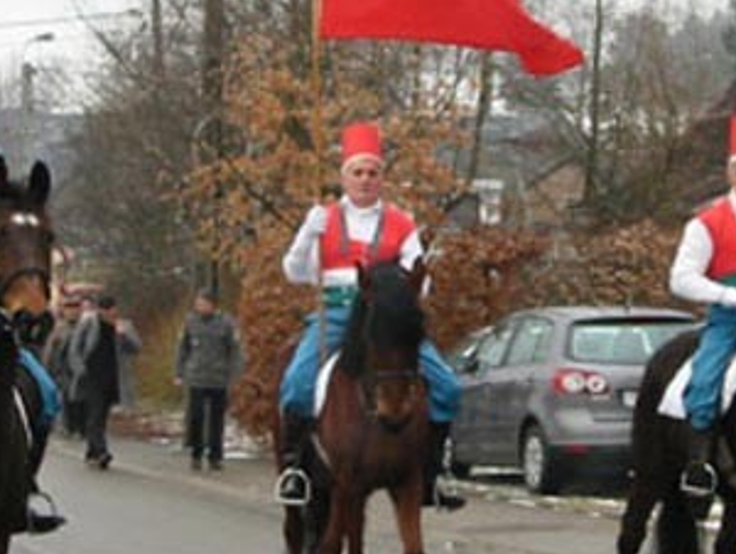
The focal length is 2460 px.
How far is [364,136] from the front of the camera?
12795 mm

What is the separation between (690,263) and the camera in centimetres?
1209

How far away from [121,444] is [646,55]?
59.6 feet

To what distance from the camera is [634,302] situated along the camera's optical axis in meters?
27.7

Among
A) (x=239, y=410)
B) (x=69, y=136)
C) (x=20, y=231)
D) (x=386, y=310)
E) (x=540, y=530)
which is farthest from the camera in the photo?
(x=69, y=136)

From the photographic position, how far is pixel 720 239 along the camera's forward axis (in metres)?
12.1

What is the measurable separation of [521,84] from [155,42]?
24.9ft

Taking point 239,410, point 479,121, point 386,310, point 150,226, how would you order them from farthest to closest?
1. point 150,226
2. point 479,121
3. point 239,410
4. point 386,310

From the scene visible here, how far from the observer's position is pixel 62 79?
208ft

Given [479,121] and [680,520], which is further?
[479,121]

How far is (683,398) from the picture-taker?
39.7ft

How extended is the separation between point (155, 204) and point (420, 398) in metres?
34.7

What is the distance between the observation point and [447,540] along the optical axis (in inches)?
756

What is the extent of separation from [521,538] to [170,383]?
20.4 m

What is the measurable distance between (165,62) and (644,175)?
866 centimetres

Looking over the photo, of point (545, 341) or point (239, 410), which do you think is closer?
point (545, 341)

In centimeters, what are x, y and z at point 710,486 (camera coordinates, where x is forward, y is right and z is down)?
(1194, 166, 102)

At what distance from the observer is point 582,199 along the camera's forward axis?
43.6 m

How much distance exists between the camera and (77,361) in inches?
1210

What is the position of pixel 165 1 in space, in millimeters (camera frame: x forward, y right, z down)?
(42199, -3479, -4744)

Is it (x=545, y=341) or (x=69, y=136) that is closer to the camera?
(x=545, y=341)

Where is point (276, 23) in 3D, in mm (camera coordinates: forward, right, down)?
(38461, -1442, -3980)

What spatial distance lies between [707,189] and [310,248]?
31551 millimetres
